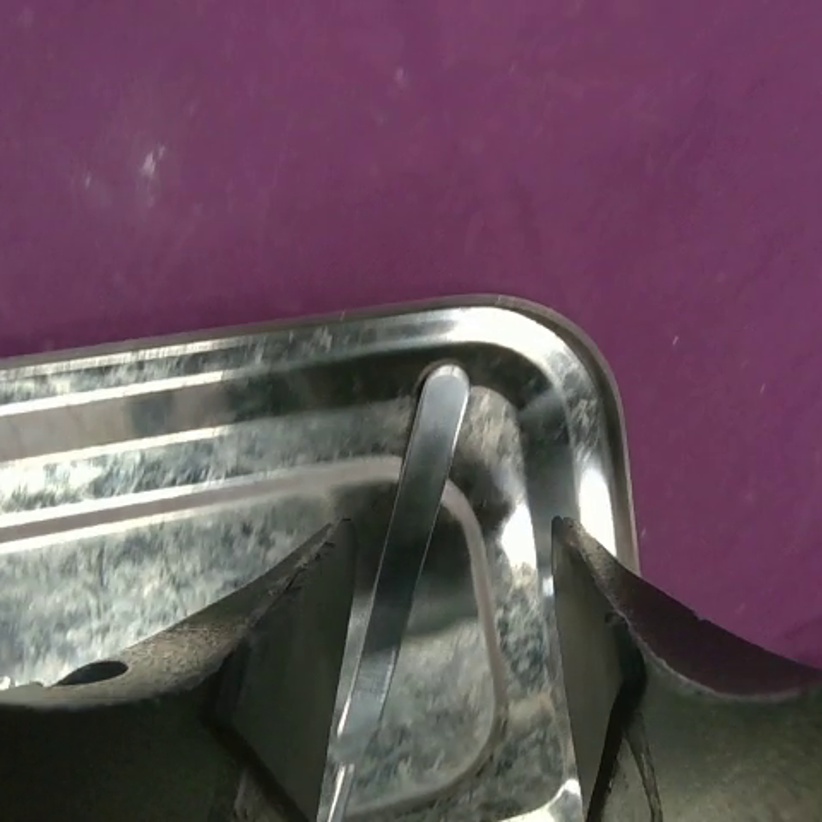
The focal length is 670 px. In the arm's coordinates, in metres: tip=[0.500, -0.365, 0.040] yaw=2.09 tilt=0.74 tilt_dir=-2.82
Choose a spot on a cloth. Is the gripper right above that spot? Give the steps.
Cloth: at (768, 197)
Where the gripper would land: (446, 508)
Offset right in the picture ≈ 0.083 m
Offset up in the picture ≈ 0.078 m
Picture right, in the arm's axes = (cos(yaw), sin(yaw)) = (cos(2.09), sin(2.09)) = (-0.496, 0.868)
Picture up, in the arm's axes = (-sin(yaw), cos(yaw)) = (-0.868, -0.496)
Move = offset right · picture right + offset up · picture up = 0.083 · (-0.496, 0.868) + 0.078 · (-0.868, -0.496) = (-0.109, 0.033) m
Goal = tip + move = (0.500, -0.365) + (-0.109, 0.033) = (0.391, -0.332) m
Distance to move = √((-0.109)² + 0.033²) = 0.114 m
Lined up (within 0.02 m)? 0.114 ≥ 0.02, so no
